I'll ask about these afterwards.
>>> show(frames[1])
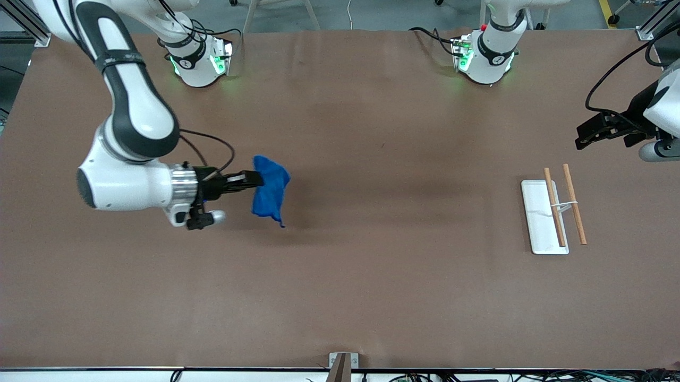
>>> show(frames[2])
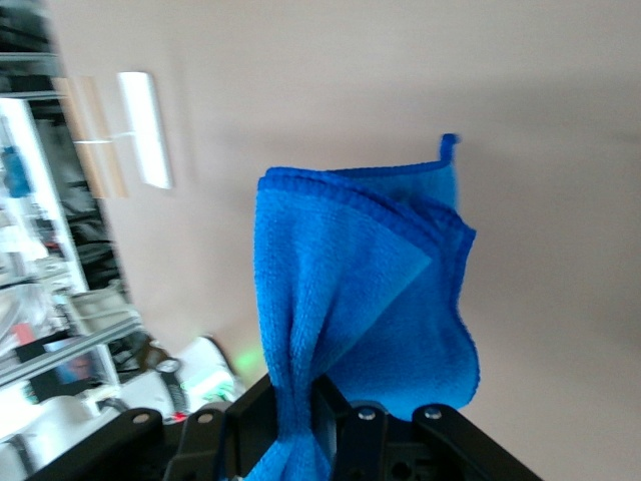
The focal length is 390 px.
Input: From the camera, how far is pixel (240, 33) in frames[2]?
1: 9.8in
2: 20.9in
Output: 2
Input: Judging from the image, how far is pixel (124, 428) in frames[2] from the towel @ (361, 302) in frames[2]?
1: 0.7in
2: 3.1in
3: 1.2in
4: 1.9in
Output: 2
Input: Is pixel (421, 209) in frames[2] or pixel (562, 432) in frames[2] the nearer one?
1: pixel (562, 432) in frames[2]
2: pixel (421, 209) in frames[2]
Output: 2
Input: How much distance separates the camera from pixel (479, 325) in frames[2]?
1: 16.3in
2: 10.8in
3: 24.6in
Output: 1
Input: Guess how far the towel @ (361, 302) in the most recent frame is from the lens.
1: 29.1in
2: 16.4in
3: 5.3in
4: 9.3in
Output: 3
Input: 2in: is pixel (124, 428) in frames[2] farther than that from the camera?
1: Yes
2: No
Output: 1
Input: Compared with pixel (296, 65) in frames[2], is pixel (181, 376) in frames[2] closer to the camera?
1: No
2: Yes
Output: 1
